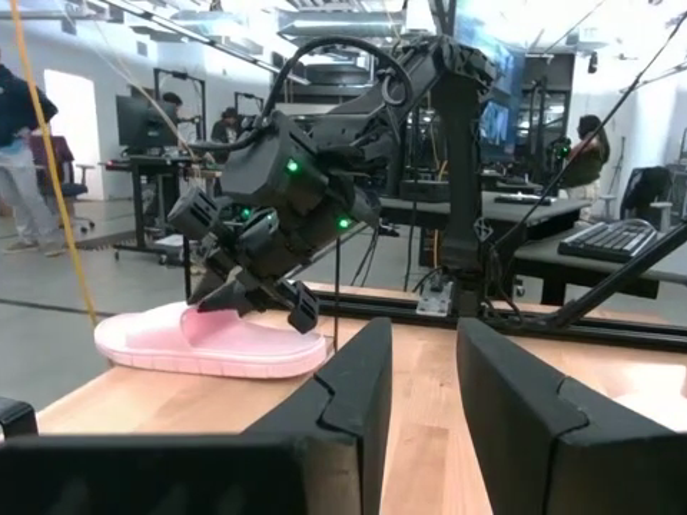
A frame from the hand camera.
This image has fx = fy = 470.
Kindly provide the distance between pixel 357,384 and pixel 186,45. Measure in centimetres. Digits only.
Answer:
568.1
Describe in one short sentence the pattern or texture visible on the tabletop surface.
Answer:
The tabletop has a light wood-grain look.
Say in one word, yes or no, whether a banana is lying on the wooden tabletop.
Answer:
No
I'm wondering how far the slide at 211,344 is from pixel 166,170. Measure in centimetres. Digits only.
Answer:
404.0
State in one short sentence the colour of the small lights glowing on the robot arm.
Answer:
The small lights on the robot arm are green.
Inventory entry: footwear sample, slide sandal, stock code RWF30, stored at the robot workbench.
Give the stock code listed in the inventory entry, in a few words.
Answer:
Stock code RWF30
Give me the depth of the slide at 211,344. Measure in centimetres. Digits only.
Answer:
50.4
